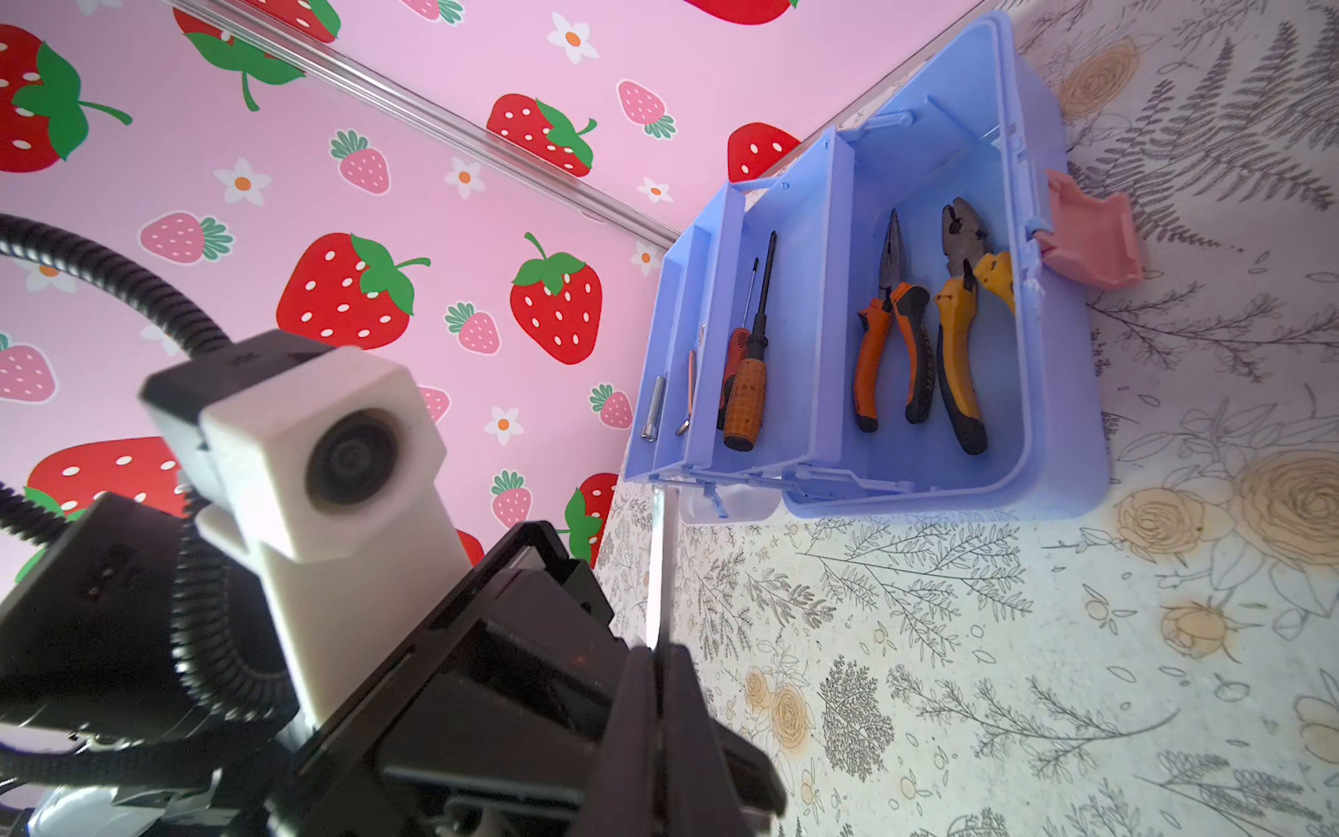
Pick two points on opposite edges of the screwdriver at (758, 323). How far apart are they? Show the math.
True size ~ 18.5 cm
Edge pixels: (738, 451), (773, 231)
Size in pixels = sqrt((773 - 738)**2 + (451 - 231)**2) = 223 px
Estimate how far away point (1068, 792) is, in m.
0.201
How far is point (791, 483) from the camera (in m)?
0.293
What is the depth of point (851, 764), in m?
0.293
